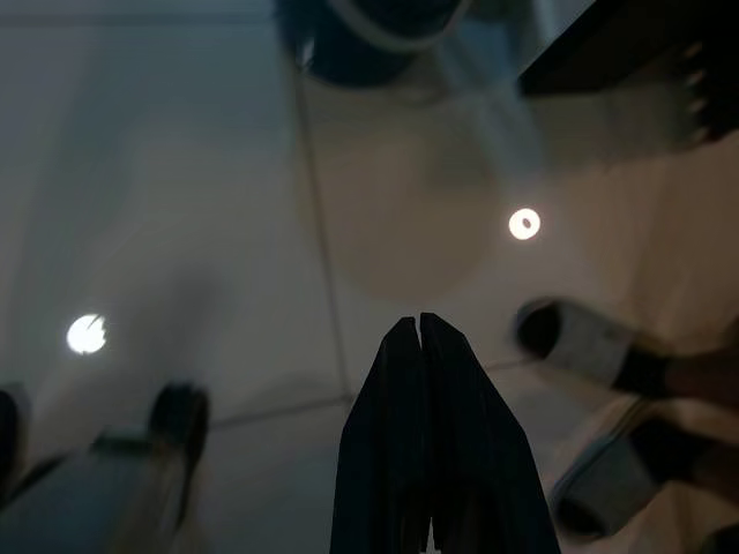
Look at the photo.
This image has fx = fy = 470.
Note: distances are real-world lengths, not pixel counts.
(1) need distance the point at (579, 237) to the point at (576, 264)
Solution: About 5cm.
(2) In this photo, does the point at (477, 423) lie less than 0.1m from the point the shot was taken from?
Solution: Yes.
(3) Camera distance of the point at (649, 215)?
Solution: About 82cm.
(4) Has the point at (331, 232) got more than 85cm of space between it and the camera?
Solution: No.
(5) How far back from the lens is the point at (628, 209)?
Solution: About 81cm.
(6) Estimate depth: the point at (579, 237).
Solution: About 79cm.
